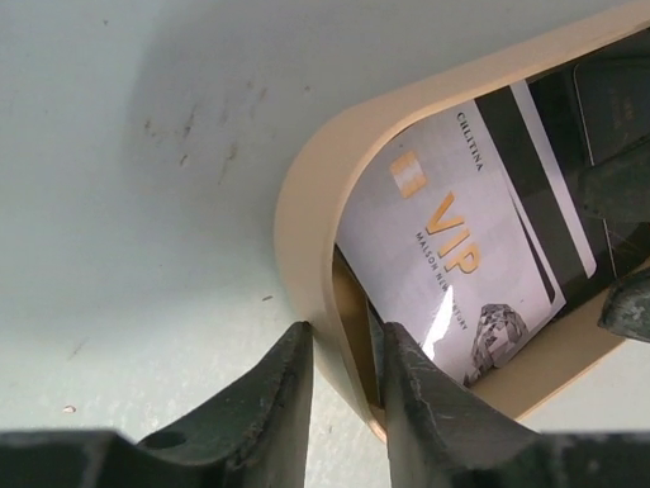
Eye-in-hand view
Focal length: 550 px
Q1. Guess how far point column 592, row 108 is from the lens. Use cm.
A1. ~17.6 cm

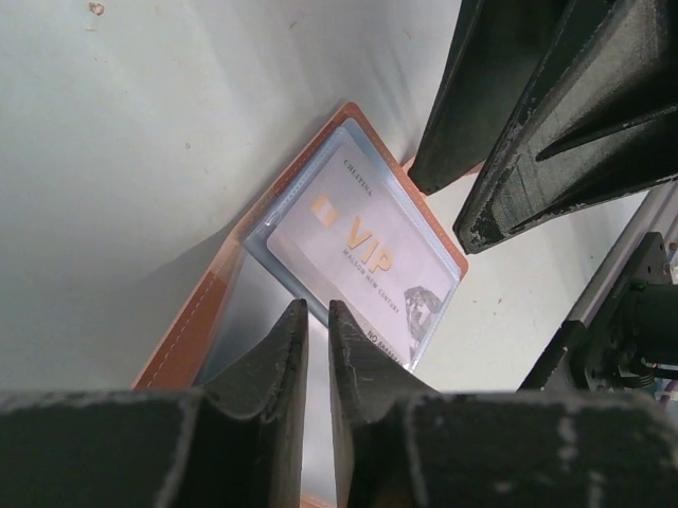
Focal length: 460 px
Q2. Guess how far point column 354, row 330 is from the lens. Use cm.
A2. ~11.3 cm

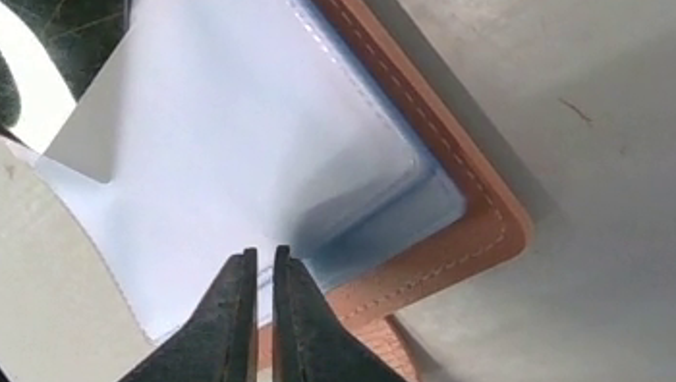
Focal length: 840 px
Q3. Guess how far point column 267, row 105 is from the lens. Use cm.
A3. ~14.0 cm

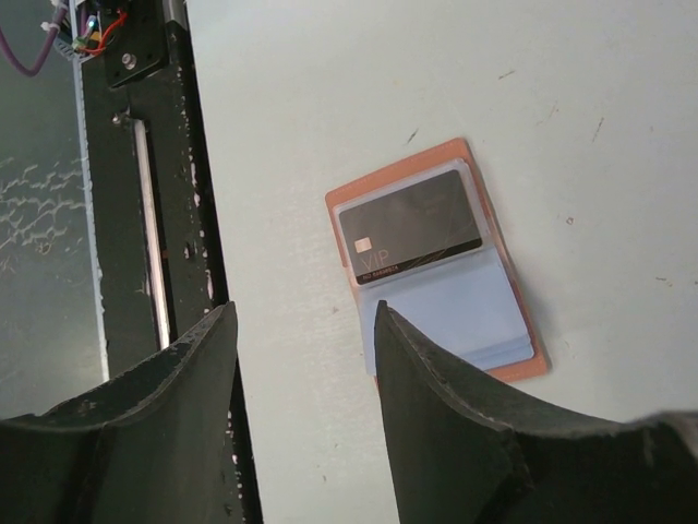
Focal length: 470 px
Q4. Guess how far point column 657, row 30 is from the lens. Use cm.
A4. ~29.1 cm

